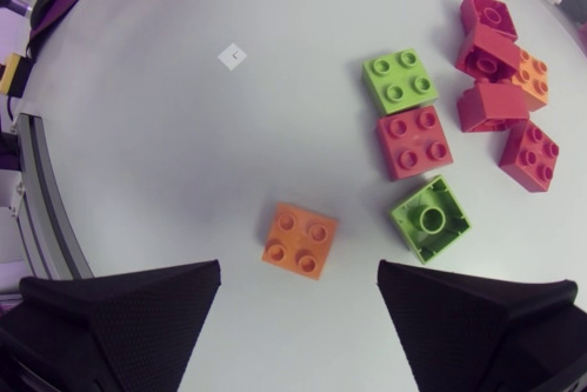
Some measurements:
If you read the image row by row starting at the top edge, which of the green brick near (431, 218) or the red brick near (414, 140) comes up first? the red brick
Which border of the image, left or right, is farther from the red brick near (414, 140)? left
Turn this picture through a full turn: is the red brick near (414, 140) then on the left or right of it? right
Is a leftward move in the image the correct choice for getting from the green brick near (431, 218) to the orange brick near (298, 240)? yes
